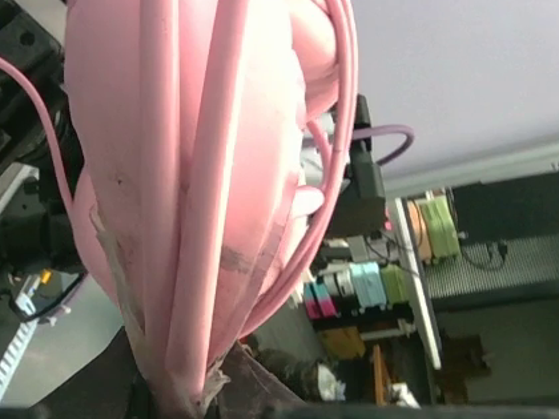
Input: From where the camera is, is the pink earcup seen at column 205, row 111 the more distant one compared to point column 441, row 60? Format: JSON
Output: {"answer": false}
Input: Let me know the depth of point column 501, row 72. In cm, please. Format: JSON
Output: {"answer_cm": 83.8}
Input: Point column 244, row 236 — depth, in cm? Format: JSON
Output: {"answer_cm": 8.6}
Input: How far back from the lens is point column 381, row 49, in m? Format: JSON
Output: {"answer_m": 0.807}
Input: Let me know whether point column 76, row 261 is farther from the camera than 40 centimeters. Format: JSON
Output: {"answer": true}
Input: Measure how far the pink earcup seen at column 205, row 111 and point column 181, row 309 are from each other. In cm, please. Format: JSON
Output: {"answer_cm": 2.9}
